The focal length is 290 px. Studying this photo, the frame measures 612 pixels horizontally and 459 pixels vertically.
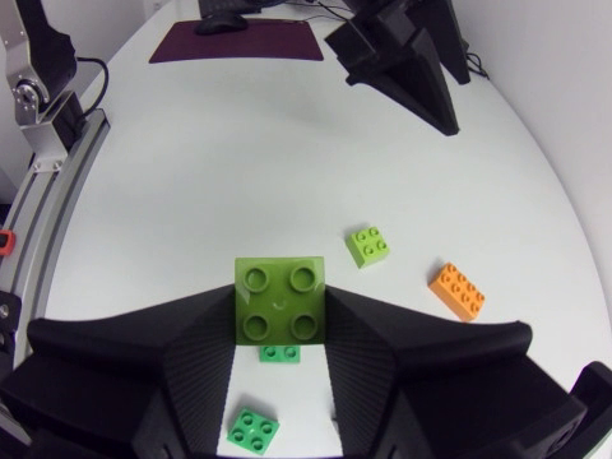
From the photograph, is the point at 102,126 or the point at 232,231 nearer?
the point at 232,231

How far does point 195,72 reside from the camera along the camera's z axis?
42.8 cm

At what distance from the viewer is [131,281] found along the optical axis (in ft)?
0.788

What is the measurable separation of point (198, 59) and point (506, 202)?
1.960ft

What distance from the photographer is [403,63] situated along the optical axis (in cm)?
14.2

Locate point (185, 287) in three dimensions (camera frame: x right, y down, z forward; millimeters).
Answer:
(-110, 55, 249)

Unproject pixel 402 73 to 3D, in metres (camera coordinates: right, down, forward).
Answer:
(0.059, -0.092, 0.149)

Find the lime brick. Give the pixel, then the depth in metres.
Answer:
(278, 300), 0.095 metres

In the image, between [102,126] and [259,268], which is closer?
[259,268]

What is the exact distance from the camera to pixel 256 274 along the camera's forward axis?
3.83 inches

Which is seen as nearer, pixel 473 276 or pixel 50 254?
pixel 50 254

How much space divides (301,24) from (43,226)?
699 mm

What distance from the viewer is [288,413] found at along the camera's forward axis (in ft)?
0.682

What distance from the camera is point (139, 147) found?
324 mm

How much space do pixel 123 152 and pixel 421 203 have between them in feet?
1.282

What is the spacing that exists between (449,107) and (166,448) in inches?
7.73

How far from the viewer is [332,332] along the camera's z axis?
0.282ft

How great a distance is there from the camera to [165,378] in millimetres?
37
